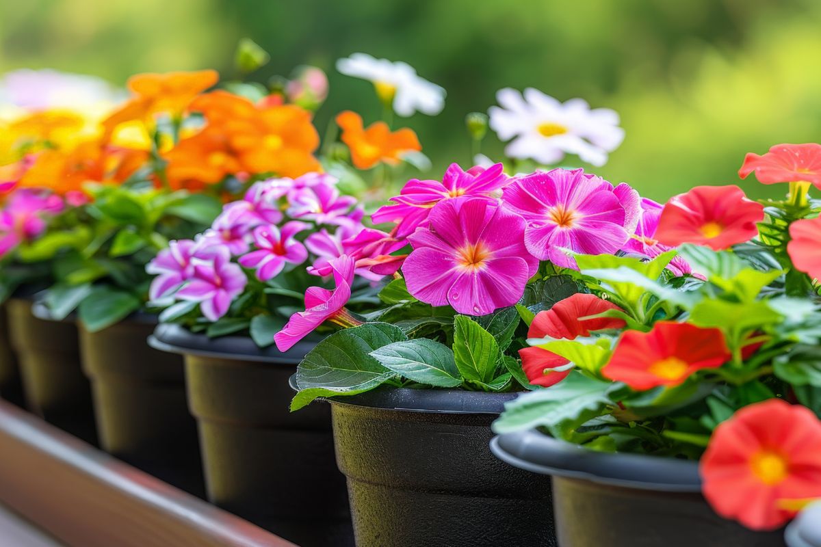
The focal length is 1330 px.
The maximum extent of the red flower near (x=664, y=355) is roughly 2.0 inches.
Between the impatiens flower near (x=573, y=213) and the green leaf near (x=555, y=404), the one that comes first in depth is the green leaf.
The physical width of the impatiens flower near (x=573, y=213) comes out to 2.6 inches.
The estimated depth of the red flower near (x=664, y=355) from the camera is 21.1 inches.
